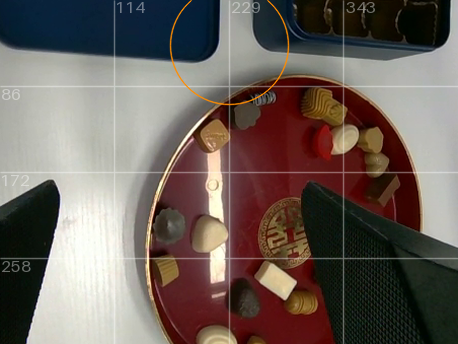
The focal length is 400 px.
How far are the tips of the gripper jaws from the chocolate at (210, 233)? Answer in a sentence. That's about 8.0 inches.
